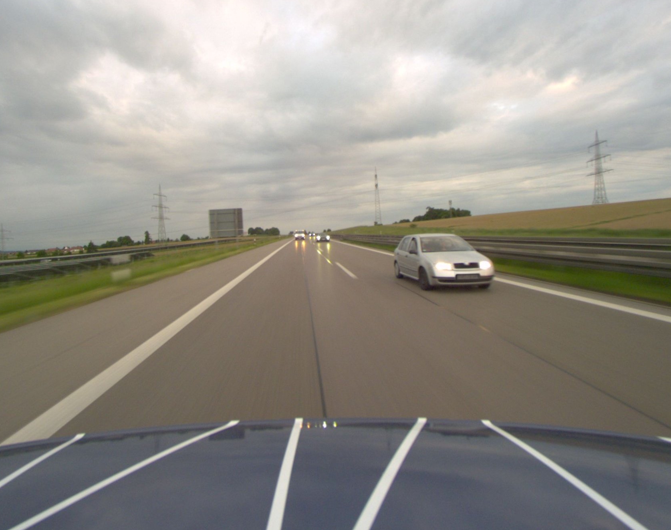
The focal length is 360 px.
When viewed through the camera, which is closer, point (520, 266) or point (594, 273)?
point (594, 273)

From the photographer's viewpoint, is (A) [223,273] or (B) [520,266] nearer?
(B) [520,266]

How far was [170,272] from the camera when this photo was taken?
15970mm

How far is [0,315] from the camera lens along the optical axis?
8.03 meters

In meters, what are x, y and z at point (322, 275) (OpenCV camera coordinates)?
(-0.60, 0.37, 14.34)

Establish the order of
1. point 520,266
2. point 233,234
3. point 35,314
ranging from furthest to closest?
1. point 233,234
2. point 520,266
3. point 35,314

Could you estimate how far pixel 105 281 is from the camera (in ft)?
41.8

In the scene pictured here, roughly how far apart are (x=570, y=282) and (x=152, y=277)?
14.1 m

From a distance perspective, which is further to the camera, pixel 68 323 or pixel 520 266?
pixel 520 266

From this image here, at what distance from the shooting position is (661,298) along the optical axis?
7.85 meters

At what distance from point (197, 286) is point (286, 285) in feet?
9.98

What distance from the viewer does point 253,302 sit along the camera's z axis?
890 cm

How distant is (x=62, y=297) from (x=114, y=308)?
3507mm

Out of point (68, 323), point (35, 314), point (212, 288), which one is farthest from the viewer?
point (212, 288)

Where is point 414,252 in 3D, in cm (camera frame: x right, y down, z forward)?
(256, -44, 1265)

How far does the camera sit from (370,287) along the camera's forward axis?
1099 cm

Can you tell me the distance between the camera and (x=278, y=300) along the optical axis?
356 inches

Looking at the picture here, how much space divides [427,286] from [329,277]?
12.9ft

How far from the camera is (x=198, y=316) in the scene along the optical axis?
24.4ft

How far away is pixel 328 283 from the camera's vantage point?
11809 millimetres

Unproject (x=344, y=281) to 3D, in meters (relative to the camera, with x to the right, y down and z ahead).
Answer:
(0.22, 0.52, 12.38)

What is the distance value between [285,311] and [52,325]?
4.59 meters

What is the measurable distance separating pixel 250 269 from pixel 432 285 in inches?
351
